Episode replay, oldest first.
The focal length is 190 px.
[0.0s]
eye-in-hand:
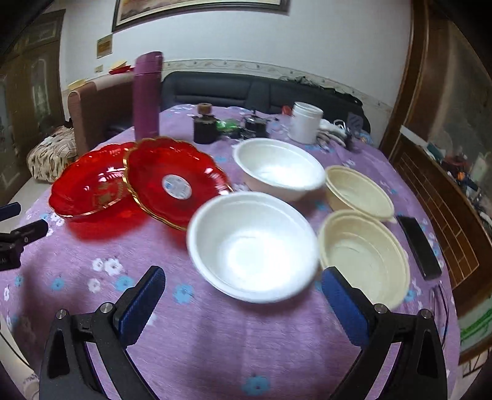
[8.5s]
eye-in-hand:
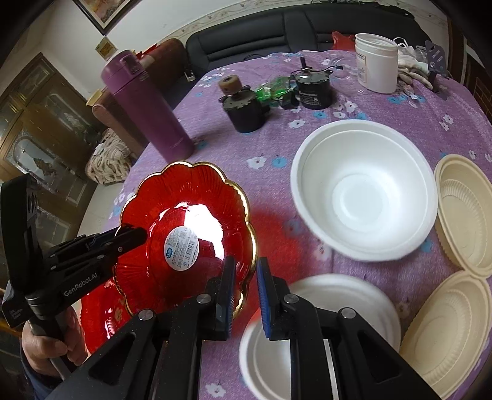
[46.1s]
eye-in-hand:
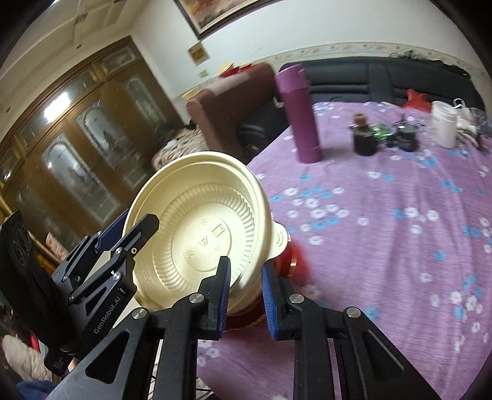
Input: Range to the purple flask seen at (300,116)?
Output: Approximately 13.8in.
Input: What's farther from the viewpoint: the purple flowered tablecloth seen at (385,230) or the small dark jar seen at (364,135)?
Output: The small dark jar is further.
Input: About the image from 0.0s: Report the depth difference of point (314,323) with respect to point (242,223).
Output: Looks like -2.7in.
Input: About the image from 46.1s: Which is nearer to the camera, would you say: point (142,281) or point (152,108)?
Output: Point (142,281) is the nearer one.
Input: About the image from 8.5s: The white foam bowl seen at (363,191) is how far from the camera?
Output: It's roughly 7.2in from the lens.
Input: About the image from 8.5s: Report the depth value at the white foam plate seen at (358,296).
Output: I'd say 4.5in.
